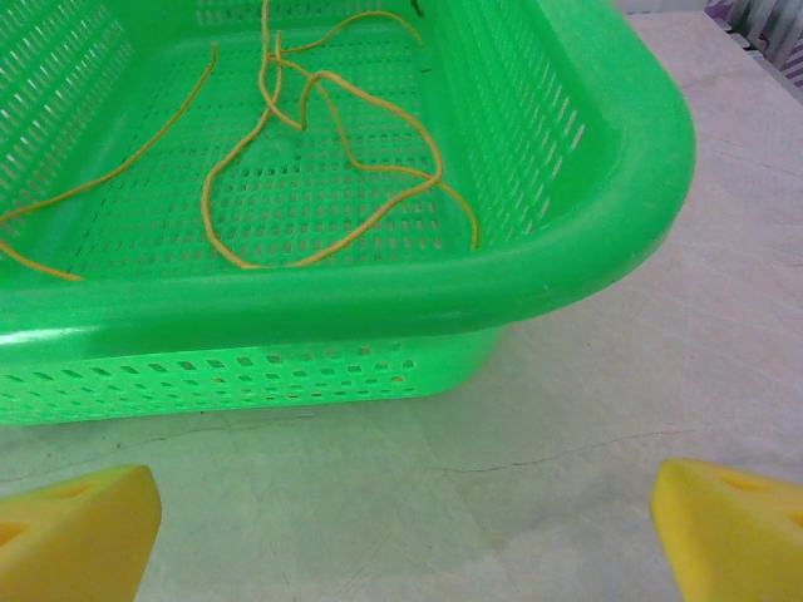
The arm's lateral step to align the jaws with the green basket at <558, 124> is 46 mm right.
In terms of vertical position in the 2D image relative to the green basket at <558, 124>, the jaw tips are further down.
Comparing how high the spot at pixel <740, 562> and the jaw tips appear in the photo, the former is lower.
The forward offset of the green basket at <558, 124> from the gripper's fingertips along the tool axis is 84 mm.
